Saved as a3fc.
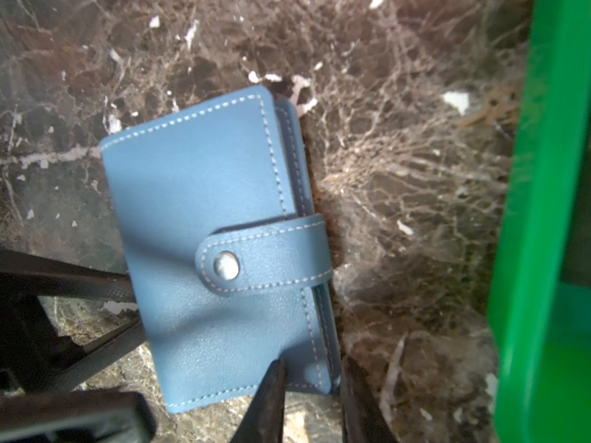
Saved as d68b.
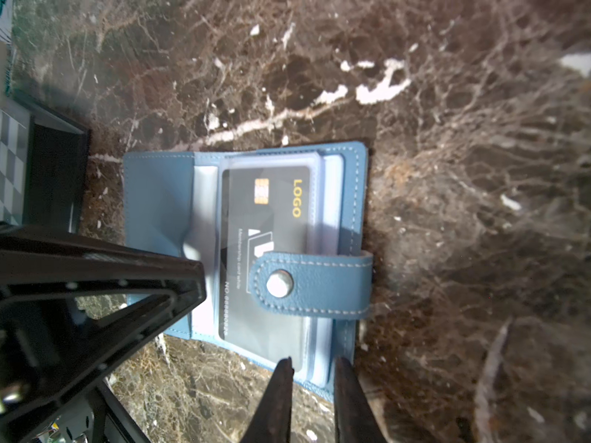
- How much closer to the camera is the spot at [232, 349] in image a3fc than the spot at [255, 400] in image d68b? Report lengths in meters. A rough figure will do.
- 0.04 metres.
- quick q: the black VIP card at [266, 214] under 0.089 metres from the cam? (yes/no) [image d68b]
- No.
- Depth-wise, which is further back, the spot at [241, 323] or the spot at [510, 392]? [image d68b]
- The spot at [241, 323].
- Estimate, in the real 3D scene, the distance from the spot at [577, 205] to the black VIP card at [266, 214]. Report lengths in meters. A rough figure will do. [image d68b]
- 0.11 metres.
